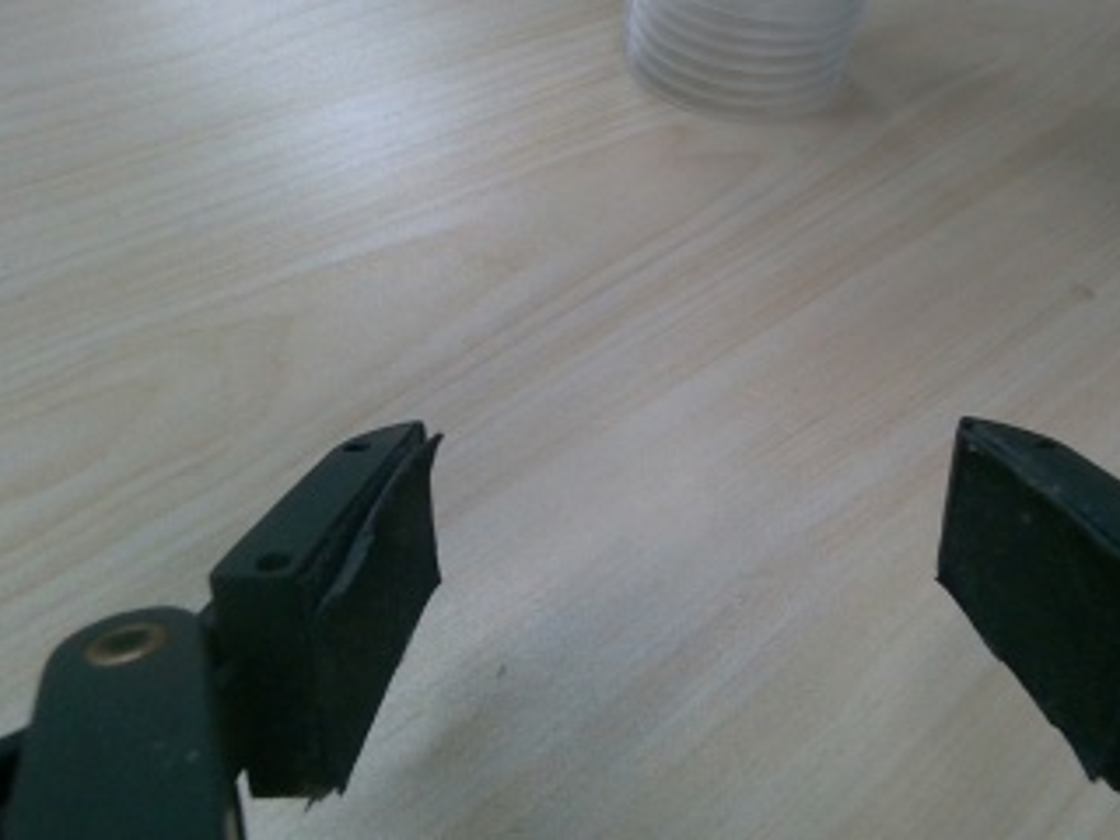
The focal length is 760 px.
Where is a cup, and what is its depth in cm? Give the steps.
Pixel: (736, 57)
Edge pixels: (628, 59), (848, 59)
Apparent size = 848 − 628 = 220 px
True size ≈ 6.6 cm
Depth = focal length × true size ÷ apparent size = 760 × 6.6 ÷ 220 = 22.8 cm
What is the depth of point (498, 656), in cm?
13.3
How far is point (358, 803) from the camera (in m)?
0.119
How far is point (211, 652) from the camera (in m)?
0.065
